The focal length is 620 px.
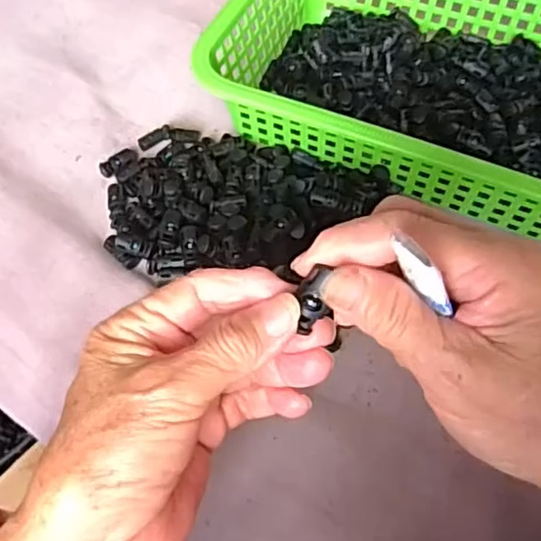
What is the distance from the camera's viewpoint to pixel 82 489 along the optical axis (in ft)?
0.66

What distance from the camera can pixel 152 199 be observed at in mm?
439

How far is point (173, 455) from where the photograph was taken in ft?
0.69

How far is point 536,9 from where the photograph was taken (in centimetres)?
49.2

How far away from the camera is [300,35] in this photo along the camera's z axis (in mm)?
535

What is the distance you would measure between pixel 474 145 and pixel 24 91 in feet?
1.17

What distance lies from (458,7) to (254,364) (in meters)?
0.41

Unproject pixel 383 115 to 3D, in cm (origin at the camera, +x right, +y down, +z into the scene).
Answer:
(8.1, -11.4, 45.3)

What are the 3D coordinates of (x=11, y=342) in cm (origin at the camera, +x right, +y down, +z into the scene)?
(-17.5, 4.8, 40.8)

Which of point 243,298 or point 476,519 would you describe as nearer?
point 243,298

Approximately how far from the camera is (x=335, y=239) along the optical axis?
226 millimetres

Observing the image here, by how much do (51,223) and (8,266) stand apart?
1.73 inches

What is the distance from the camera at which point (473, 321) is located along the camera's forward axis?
0.22m

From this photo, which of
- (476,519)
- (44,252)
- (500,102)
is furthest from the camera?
(500,102)

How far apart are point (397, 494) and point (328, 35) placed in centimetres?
34.4

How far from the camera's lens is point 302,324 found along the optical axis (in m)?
0.23

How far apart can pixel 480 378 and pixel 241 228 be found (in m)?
0.23

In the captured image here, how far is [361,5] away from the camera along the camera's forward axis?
0.54 metres

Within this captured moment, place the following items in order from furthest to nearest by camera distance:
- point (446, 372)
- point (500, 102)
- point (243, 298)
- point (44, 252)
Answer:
point (500, 102) → point (44, 252) → point (243, 298) → point (446, 372)

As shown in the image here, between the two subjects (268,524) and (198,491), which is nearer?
(198,491)

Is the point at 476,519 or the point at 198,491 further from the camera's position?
the point at 476,519

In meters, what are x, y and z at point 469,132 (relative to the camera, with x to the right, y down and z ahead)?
(0.140, -0.100, 0.449)

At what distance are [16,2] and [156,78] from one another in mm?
188
